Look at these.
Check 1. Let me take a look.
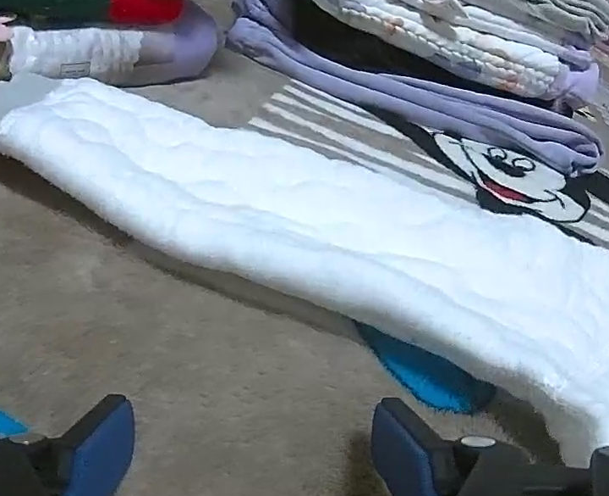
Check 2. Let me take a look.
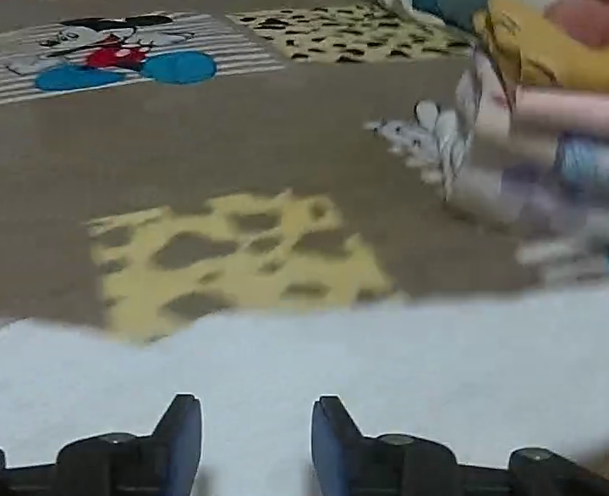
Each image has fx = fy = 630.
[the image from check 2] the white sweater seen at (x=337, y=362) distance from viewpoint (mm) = 244
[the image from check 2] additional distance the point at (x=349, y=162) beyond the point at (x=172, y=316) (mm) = 151
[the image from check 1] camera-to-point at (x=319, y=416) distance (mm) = 175
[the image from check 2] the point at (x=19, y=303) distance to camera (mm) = 279
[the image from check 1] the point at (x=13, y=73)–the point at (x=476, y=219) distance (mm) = 216
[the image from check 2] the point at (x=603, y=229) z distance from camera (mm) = 335
